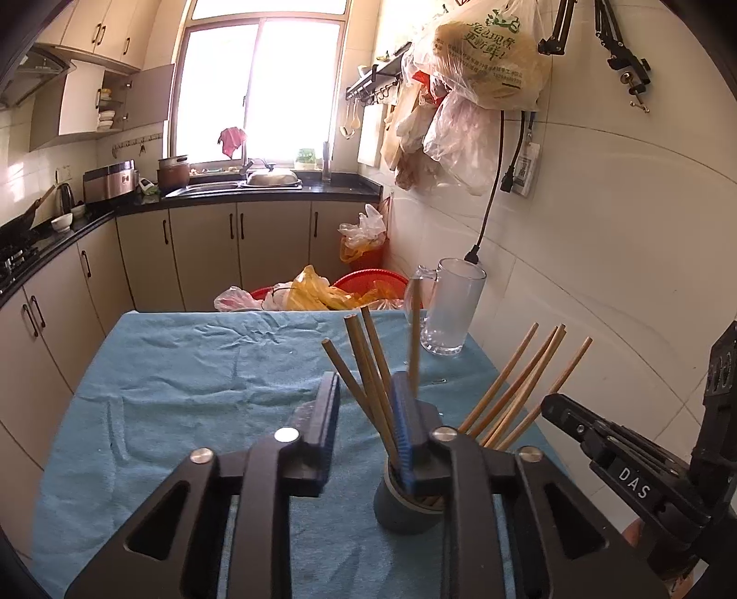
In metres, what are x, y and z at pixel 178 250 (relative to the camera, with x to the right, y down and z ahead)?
(-0.965, -0.291, 1.200)

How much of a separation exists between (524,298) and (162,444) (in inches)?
25.90

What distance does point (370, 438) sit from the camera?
0.316 metres

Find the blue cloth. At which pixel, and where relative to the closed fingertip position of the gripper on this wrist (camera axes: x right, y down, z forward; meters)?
[193, 382], offset (-0.243, 0.071, 0.206)

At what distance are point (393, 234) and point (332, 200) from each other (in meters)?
0.358

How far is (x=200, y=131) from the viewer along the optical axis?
4.549ft

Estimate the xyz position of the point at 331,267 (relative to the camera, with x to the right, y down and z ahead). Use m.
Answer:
(-0.182, -0.213, 1.481)

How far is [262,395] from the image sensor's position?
0.346 m

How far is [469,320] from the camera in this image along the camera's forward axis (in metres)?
0.455

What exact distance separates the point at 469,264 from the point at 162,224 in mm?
1402

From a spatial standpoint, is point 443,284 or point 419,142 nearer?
point 443,284

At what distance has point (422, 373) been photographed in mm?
425

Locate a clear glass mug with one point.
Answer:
[454,308]

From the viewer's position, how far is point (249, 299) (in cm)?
83.3

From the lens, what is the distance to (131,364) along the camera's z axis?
329 mm

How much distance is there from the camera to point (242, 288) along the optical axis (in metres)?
1.418

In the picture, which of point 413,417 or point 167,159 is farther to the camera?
point 167,159

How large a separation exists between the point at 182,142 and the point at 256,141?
1.789ft

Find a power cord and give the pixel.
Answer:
(488, 202)

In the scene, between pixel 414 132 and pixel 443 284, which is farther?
pixel 414 132

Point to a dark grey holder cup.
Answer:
(406, 509)
